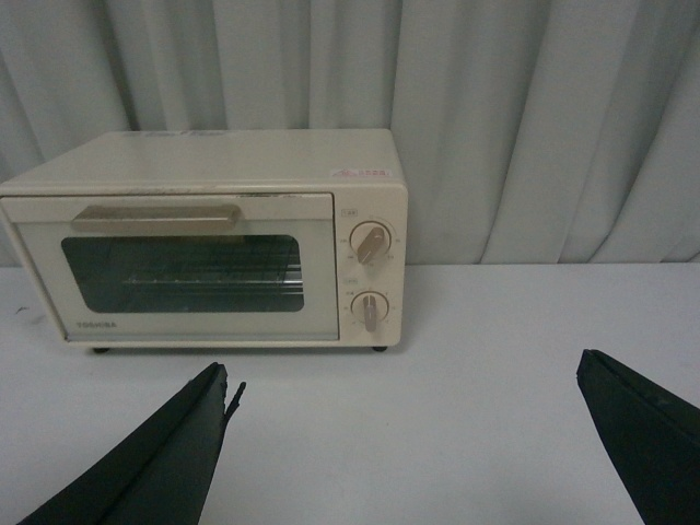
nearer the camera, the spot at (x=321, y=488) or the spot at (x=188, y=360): spot at (x=321, y=488)
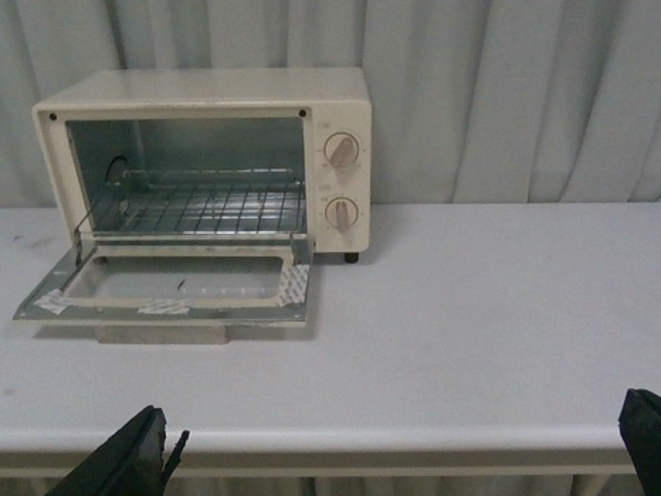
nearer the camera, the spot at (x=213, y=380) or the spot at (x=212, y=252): spot at (x=213, y=380)
